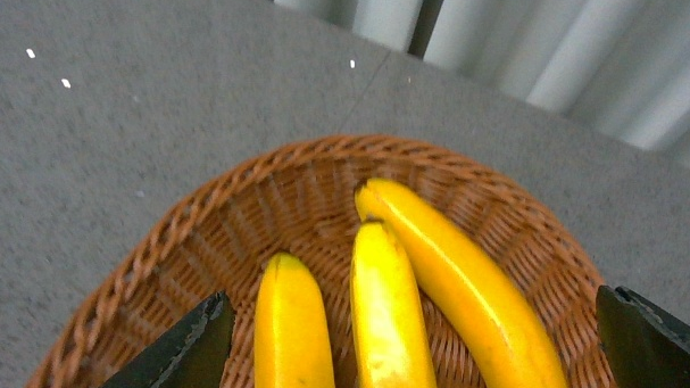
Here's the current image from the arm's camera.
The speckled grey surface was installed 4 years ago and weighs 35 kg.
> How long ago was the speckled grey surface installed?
The speckled grey surface was installed 4 years ago.
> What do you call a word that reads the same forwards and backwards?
A word that reads the same both ways is called a palindrome.
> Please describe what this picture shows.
Three yellow bananas lie in a round brown woven basket on a speckled grey surface, with dark gripper jaws at the lower left and right.
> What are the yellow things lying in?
A brown woven basket
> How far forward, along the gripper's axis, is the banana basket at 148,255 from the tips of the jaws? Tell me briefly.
Around 0.098 metres forward.
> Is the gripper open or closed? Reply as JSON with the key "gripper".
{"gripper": "open"}
